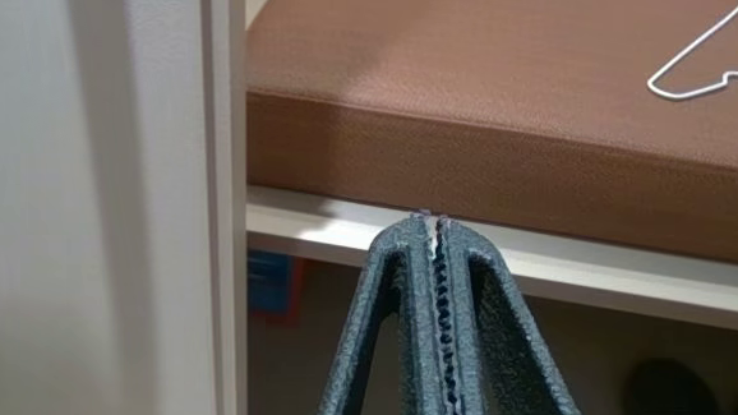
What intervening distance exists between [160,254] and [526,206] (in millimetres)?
279

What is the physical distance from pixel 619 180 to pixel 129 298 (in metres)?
0.36

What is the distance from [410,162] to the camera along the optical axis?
2.104 ft

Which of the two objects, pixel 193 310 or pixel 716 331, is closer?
pixel 193 310

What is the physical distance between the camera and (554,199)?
63.3cm

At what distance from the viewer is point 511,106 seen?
2.062ft

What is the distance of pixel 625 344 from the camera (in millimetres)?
1019

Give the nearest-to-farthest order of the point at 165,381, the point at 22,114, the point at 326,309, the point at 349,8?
the point at 22,114, the point at 165,381, the point at 349,8, the point at 326,309

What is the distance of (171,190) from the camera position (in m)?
0.50

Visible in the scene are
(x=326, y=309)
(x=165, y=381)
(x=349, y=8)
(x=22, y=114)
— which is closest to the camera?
(x=22, y=114)

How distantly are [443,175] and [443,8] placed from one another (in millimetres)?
195

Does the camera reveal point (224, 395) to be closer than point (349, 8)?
Yes

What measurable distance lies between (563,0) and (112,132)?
1.583 feet

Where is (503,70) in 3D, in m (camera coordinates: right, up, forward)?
(0.107, 0.107, 0.672)

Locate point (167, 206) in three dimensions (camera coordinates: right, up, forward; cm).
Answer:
(-12.4, 0.0, 51.0)

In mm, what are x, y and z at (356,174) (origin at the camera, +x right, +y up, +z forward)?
(-10, 25, 655)

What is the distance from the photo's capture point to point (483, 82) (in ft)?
2.14

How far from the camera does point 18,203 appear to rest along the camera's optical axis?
0.52 meters

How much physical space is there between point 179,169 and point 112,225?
0.07m

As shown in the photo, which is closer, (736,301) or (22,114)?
(22,114)

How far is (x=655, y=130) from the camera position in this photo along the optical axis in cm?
61.9

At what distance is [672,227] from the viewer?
629 millimetres

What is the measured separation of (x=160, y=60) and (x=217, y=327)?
0.19 m
